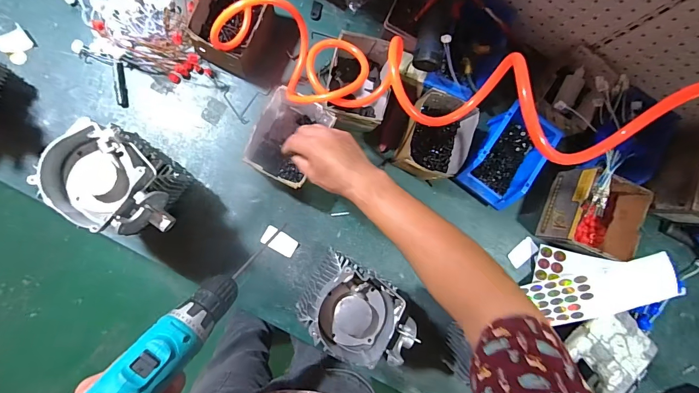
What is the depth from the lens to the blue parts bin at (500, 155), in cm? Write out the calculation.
Edge pixels: (541, 117), (486, 204)
Actual span across the line of sight ≈ 20.4 cm
Span in the image = √((541 - 486)² + (204 - 117)²) = 103 px
Focal length ≈ 360 px
Depth = focal length · actual span / span in the image = 360 · 20.4 / 103 = 71.3 cm
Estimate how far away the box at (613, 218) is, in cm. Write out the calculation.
Edge pixels: (547, 196), (641, 227)
Actual span across the line of sight ≈ 20.0 cm
Span in the image = √((641 - 547)² + (227 - 196)²) = 99 px
Depth = focal length · actual span / span in the image = 360 · 20.0 / 99 = 72.7 cm
